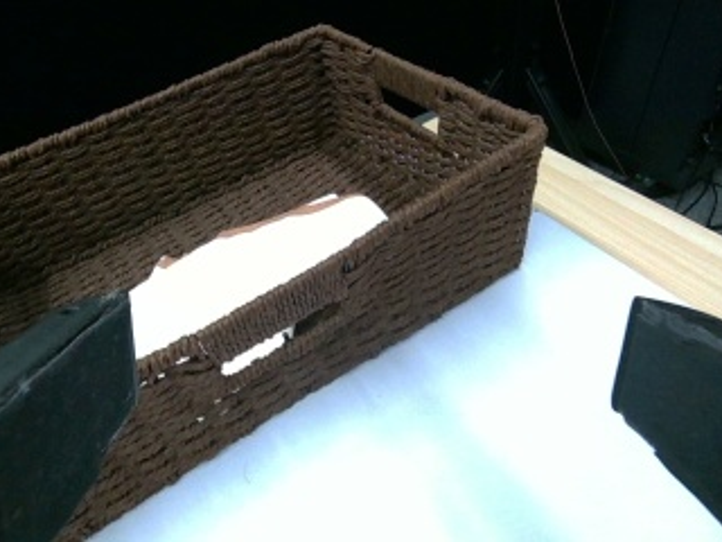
(1) Does this frame include the basket?
Solution: Yes
(2) From where this photo was taken, how far away is the cloth at pixel <242, 272>?
Solution: 38.1 cm
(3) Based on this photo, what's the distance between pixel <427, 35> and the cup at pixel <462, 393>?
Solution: Not in view
(4) I want to know how far pixel <82, 127> is from the camera.
Solution: 37.4 cm
(5) Pixel <522, 238> — depth?
Solution: 35.7 cm
